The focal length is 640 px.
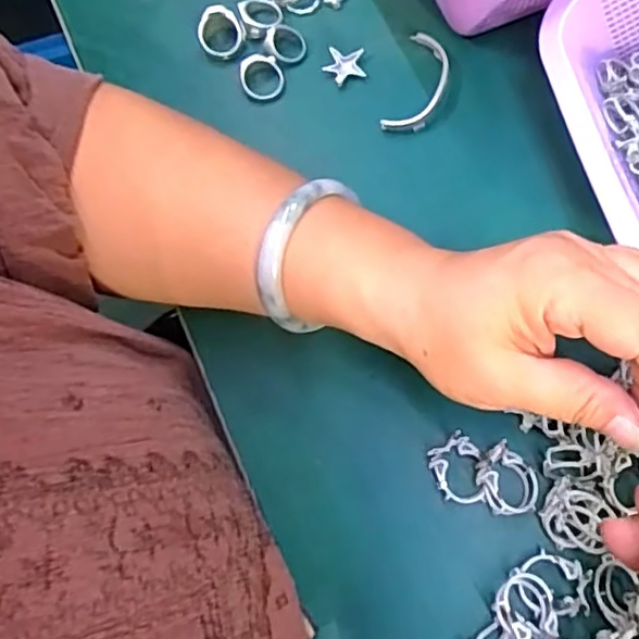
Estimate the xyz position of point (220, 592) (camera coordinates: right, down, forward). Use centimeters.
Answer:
(-3.0, 9.2, 23.5)

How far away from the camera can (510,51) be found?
354 mm

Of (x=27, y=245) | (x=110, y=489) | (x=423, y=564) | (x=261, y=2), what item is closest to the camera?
(x=110, y=489)

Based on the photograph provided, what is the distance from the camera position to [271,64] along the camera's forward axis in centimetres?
36.9

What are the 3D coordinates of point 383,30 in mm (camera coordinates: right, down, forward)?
(40, -169, 368)

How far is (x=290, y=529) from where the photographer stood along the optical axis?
0.998ft

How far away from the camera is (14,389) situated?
0.718 feet

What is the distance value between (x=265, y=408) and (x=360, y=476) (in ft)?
0.188

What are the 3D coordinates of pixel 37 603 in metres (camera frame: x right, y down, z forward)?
(-0.071, 0.075, 0.194)

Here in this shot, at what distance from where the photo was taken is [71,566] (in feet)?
0.660

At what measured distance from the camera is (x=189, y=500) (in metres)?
0.241

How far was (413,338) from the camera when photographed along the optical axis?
0.780ft

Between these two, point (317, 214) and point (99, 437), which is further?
point (317, 214)

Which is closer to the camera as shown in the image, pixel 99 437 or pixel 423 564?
pixel 99 437

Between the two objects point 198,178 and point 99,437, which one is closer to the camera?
point 99,437

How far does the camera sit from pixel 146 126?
0.957 feet

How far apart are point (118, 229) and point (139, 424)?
0.087 m

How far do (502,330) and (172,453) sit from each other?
12.5 cm

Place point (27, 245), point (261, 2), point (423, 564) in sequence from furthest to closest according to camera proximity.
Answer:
point (261, 2) > point (423, 564) > point (27, 245)

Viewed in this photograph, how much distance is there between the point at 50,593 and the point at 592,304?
17.6 cm

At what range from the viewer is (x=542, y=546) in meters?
0.280

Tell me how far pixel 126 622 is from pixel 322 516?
0.370 feet
